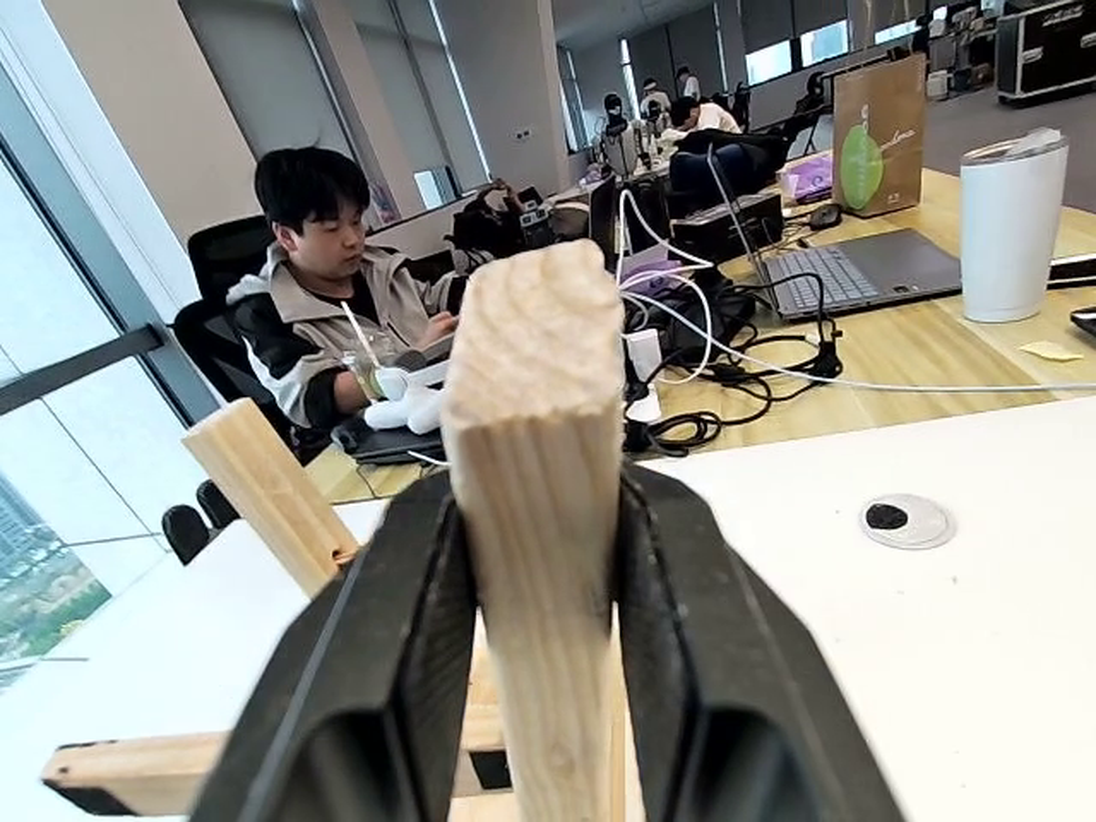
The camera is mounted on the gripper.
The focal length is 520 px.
I'm trying to figure out which is smaller in real life, the round hole cover at x=899, y=521 or the white tumbler. Which is it?
the round hole cover
Given that the round hole cover at x=899, y=521 won't move, must the phone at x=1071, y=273 go left or right to reach it?
left
i want the white tumbler at x=1014, y=178 where the phone at x=1071, y=273 is. how far left/right, up/down and forward/back in camera terms? Round it.
15 cm to the right, 6 cm down, 9 cm forward
Direction in the image for moving the round hole cover at x=899, y=521 to the white tumbler? Answer up or down.
up
Can you tell whether the phone is farther from the camera or closer to it than the round hole cover at x=899, y=521?
farther
